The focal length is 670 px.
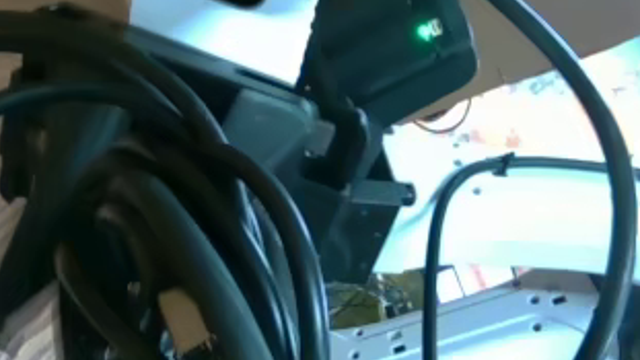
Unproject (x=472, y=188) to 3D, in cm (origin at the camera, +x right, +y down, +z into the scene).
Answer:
(7.3, 0.4, 33.2)

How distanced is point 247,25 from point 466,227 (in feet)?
0.635

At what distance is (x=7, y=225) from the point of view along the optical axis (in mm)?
462

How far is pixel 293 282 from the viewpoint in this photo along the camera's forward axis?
90 mm

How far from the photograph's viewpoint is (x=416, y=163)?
12.94 inches

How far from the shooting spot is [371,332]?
44.5 cm

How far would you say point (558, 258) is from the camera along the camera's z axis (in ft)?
1.190

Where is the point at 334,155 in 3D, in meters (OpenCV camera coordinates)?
(0.004, -0.008, 0.209)

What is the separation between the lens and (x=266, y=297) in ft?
0.280

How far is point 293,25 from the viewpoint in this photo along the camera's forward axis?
0.180 m

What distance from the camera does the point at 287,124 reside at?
169mm

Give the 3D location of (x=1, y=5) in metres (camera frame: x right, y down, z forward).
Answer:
(-0.288, -0.158, 0.581)

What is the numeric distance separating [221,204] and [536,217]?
28.0cm

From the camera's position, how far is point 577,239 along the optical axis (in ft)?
1.159

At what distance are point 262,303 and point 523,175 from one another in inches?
10.89
